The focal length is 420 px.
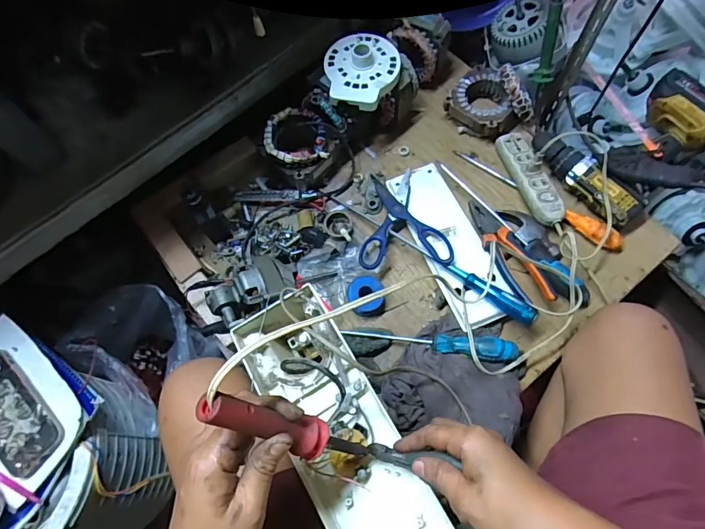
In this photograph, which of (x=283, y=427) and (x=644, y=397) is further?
(x=644, y=397)

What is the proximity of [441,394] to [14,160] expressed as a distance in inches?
26.95

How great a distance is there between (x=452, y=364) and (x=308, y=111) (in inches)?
17.30

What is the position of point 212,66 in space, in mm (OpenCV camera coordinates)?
(-213, -303, 651)

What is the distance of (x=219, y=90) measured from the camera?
678mm

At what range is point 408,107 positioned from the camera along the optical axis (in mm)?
715

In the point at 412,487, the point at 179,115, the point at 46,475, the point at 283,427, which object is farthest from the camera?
the point at 179,115

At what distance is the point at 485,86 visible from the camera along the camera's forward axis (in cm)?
72.9

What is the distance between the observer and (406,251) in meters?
0.663

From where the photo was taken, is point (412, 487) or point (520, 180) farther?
point (520, 180)

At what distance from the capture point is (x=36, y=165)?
642 mm

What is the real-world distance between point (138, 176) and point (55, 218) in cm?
12.7

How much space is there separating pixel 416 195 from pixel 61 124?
531 mm

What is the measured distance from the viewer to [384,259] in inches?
24.73

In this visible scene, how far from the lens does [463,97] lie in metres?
0.705

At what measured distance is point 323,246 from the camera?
2.196ft

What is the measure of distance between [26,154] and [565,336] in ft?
2.699

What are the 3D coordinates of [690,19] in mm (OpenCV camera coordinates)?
(520, -375, 636)

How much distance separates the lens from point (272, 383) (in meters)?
0.424

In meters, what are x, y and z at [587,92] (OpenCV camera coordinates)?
(0.443, -0.325, 0.785)

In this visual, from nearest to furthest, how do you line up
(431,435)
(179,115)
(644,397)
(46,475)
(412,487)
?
(431,435)
(412,487)
(644,397)
(46,475)
(179,115)

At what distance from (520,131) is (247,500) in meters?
0.679

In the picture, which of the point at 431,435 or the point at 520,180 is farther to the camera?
the point at 520,180
